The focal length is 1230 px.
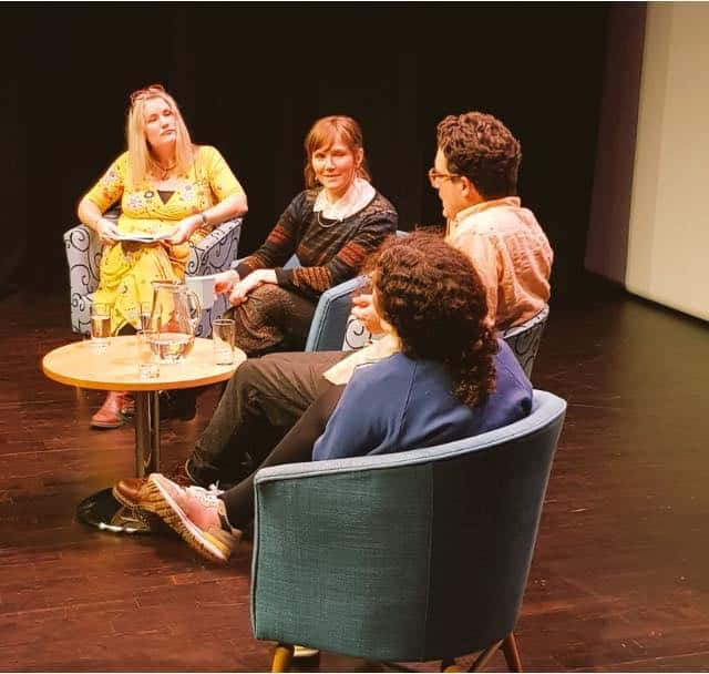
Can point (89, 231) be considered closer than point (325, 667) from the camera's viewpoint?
No

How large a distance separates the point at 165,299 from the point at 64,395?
1.67 meters

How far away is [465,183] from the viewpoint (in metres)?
3.32

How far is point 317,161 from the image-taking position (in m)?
4.29

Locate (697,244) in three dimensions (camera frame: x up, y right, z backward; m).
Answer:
(0.51, 1.89, -6.77)

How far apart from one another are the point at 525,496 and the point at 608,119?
5.82 meters

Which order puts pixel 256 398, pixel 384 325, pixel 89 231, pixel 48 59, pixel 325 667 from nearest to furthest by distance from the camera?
pixel 384 325, pixel 325 667, pixel 256 398, pixel 89 231, pixel 48 59

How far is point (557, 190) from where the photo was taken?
307 inches

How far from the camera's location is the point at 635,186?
24.4ft

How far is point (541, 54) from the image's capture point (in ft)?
24.8

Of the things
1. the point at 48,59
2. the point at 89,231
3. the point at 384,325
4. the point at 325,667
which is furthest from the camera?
the point at 48,59

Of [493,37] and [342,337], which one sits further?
[493,37]

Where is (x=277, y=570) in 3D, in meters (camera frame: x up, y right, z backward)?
(-0.45, -0.15, -2.38)

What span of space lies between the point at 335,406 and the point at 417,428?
71 cm

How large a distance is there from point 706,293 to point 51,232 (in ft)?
12.8

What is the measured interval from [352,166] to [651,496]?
4.98 ft

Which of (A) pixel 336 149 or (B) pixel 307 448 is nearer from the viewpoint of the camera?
(B) pixel 307 448

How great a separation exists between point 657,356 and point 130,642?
3.71 meters

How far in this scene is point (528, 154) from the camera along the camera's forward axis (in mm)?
7781

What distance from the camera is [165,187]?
5027 millimetres

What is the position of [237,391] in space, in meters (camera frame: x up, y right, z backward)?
(-0.16, -0.34, -3.57)

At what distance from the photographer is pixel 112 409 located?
4.71 metres

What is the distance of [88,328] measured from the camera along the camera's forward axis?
5168 millimetres
